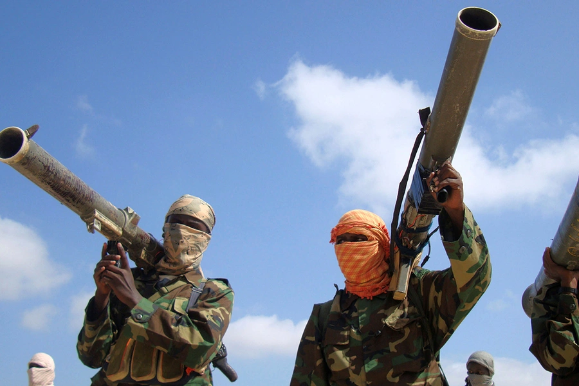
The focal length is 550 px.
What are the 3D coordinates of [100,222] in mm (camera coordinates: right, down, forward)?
(-1667, 263, 4820)

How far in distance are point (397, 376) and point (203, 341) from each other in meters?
1.55

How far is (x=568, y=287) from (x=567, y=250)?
30 cm

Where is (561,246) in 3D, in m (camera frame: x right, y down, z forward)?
(2.20, 0.43, 4.41)

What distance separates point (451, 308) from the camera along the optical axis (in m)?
4.08

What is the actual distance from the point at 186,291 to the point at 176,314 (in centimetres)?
42

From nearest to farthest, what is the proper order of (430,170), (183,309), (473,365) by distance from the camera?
(430,170), (183,309), (473,365)

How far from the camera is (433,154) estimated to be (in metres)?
3.79

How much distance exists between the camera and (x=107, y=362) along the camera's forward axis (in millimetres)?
4797

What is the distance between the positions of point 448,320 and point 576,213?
4.28ft

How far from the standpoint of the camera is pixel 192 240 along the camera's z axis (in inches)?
210

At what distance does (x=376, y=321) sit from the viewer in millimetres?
4453

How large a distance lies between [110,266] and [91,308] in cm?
54

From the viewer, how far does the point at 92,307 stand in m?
4.96

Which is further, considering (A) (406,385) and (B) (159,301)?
(B) (159,301)

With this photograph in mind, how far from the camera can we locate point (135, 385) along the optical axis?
4.57 metres

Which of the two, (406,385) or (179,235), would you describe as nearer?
(406,385)

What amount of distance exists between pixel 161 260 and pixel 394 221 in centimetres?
237

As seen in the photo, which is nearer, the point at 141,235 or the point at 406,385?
the point at 406,385

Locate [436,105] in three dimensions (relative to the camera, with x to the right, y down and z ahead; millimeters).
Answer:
(973, -577, 3627)

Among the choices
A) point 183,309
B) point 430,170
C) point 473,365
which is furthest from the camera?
point 473,365

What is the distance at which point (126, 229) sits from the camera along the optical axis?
512 centimetres

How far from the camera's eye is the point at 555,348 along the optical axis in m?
4.20
